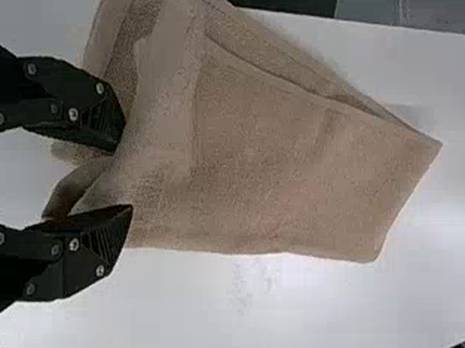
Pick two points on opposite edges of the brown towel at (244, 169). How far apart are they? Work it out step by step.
True size ≈ 20.2 cm
Opposite edges: (224, 251), (278, 38)
Size in pixels = √((278 − 224)² + (251 − 38)²) = 220 px
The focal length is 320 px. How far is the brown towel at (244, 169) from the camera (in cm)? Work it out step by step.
Distance from the camera = focal length × true size / size in pixels = 320 × 20.2 / 220 = 29.4 cm
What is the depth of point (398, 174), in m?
0.372
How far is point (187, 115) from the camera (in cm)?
24.7
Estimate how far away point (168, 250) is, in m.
0.314
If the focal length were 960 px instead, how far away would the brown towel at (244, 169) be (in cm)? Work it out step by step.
Distance from the camera = focal length × true size / size in pixels = 960 × 20.2 / 220 = 88.1 cm
